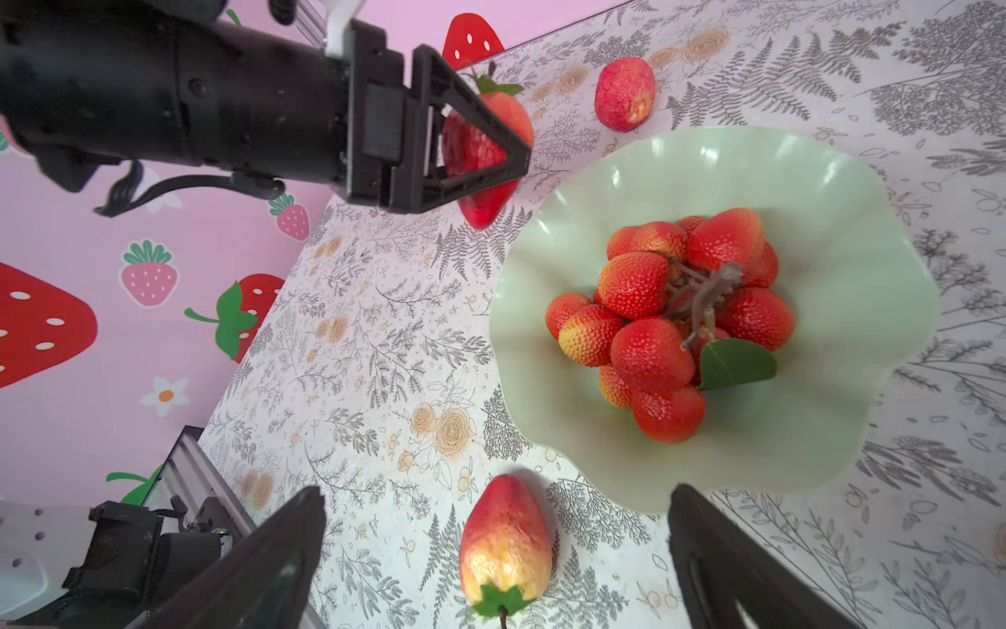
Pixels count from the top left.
<question>Answer right or left: where is the pale green fruit bowl at (816, 190) relative to the round red fruit at (624, 93) in the photo?</question>
<answer>right</answer>
<question>Measured from the round red fruit at (624, 93), is the pale green fruit bowl at (816, 190) up or down in the camera frame?</question>
<answer>down</answer>
<question>At a 8 cm opening, is the round red fruit at (624, 93) narrow enough for the gripper fingers? Write 1 for yes and 0 for no.</question>
<answer>1</answer>
<question>Would a robot that picked up the reddish pear at (485, 158) and carried it to the round red fruit at (624, 93) need to move it farther from the camera or closer to the camera?</question>
<answer>farther</answer>
<question>So to get the round red fruit at (624, 93) to the pale green fruit bowl at (816, 190), are we moving it closer to the camera or farther from the camera?</question>
<answer>closer</answer>
